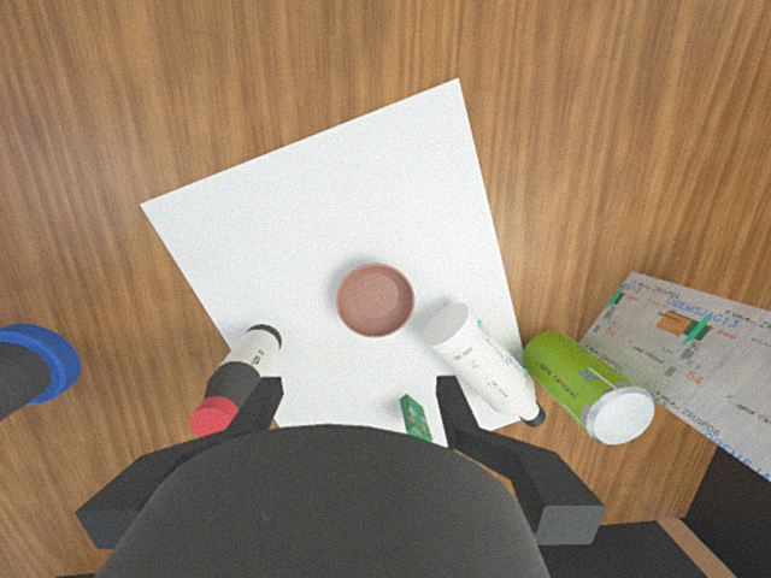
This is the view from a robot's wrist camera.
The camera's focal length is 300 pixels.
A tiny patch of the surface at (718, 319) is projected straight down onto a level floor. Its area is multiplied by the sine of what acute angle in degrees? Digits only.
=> 0
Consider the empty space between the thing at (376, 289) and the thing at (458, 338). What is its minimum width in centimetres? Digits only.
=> 2.7
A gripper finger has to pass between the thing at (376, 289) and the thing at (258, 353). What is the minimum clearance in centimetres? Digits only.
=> 7.7
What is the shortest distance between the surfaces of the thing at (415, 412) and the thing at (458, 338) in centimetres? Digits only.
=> 7.1
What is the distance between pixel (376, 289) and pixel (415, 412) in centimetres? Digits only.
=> 16.0
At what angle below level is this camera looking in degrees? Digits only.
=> 71
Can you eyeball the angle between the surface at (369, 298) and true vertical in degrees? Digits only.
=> 90
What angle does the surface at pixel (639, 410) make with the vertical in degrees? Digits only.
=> 90
